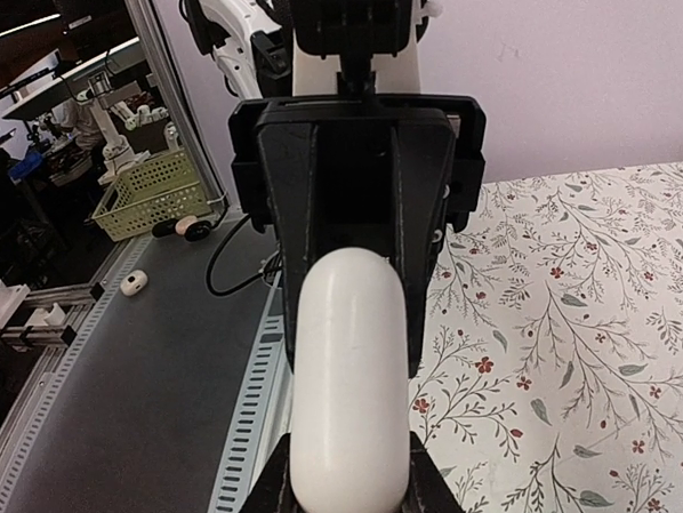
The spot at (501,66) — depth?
547 mm
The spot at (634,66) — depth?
495 mm
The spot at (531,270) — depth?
446 mm
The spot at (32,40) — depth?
2938 mm
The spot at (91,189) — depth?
2765 mm
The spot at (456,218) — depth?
171 mm
